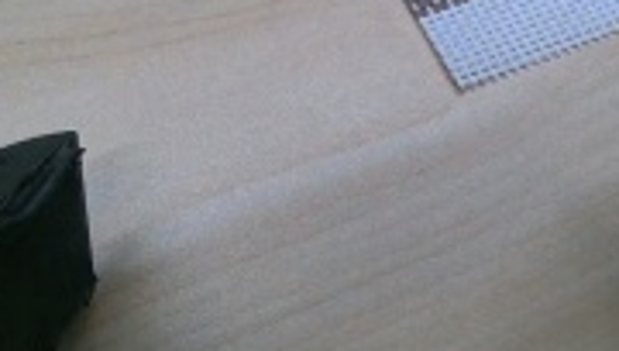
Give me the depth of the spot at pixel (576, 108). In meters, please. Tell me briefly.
The spot at pixel (576, 108) sits 0.113 m from the camera.

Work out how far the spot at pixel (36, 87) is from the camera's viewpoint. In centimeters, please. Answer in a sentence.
Along the camera's viewing axis, the spot at pixel (36, 87) is 11.5 cm out.

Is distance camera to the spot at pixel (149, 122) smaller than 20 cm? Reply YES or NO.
YES

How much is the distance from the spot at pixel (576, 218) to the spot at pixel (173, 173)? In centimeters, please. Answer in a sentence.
The distance separating the spot at pixel (576, 218) and the spot at pixel (173, 173) is roughly 5.8 cm.

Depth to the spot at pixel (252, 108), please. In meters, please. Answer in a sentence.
Relative to the camera, the spot at pixel (252, 108) sits at a depth of 0.114 m.

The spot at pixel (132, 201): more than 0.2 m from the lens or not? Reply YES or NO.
NO

